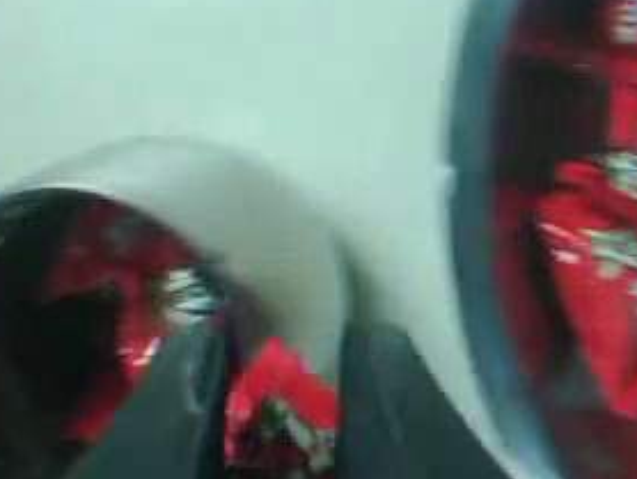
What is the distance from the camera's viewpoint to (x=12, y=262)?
21.3 centimetres

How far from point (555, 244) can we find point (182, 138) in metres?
0.09

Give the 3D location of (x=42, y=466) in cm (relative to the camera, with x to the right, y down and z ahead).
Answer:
(-5.2, 4.2, 21.9)

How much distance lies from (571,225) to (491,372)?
1.35 inches

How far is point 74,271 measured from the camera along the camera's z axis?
0.23m

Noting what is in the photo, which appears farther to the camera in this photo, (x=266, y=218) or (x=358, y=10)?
(x=358, y=10)

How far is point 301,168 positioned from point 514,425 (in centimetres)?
7.8

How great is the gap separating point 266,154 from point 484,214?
67 mm

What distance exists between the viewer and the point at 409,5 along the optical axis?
24.6 centimetres

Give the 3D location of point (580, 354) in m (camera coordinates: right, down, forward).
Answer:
(0.051, 0.022, 0.228)

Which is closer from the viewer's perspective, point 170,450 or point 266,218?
point 170,450

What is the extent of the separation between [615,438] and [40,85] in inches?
6.05

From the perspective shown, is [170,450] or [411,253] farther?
[411,253]

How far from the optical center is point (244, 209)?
0.21 m

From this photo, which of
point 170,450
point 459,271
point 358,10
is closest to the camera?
point 170,450

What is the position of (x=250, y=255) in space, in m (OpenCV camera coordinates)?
(-0.012, 0.003, 0.199)

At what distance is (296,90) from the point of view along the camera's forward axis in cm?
25.6

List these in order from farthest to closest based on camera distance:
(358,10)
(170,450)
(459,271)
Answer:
(358,10) > (459,271) > (170,450)

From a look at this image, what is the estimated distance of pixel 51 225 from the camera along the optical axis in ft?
0.69

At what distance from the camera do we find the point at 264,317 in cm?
19.4

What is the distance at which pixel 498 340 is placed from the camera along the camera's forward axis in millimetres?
215

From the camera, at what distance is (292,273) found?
21.1 cm
